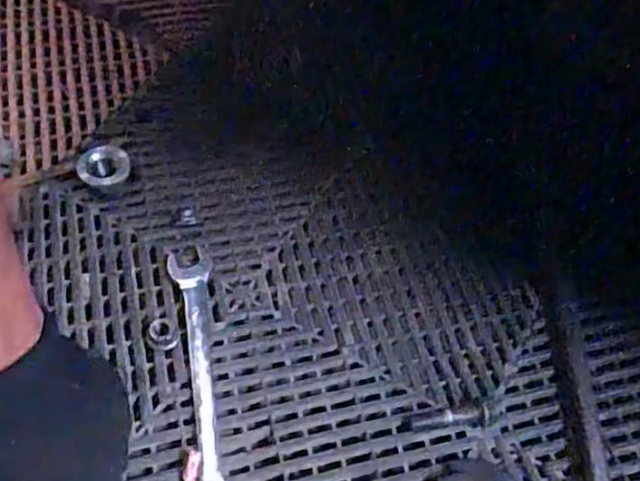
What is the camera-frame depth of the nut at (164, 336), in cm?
48.0
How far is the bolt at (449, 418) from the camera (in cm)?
45.7
